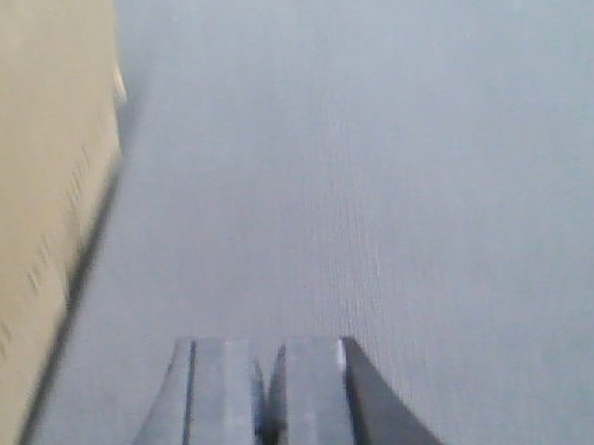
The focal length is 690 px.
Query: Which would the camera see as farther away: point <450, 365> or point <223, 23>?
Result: Point <223, 23>, I'd say.
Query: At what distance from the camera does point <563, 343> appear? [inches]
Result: Maybe 15.4 in.
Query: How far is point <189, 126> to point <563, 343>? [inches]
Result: About 11.9 in.
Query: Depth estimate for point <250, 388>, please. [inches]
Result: It's roughly 3.9 in from the lens.
